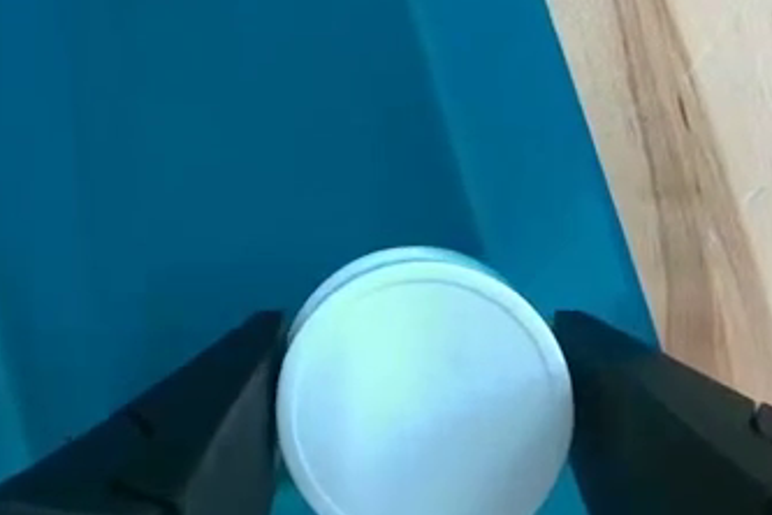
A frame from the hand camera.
lateral correction for the basket at (140, 135):
left
wrist frame vert delta from the gripper axis to the basket at (140, 135) (cm; use signs: + is up):
1.6
tool tip to the basket at (140, 135) along axis (cm):
6.5
